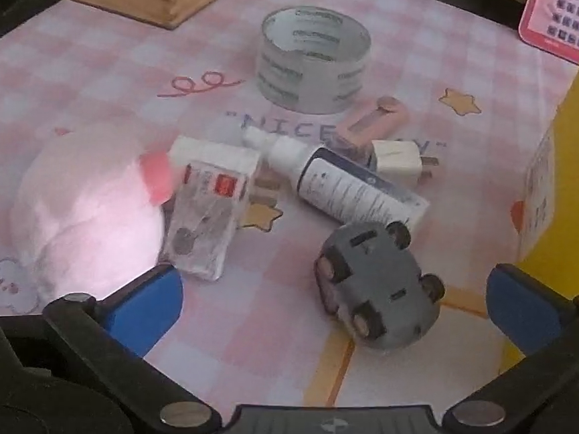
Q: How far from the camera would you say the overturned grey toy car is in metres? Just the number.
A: 0.215
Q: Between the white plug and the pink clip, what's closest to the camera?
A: white plug
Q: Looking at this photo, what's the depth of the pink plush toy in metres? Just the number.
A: 0.192
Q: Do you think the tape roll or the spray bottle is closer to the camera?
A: spray bottle
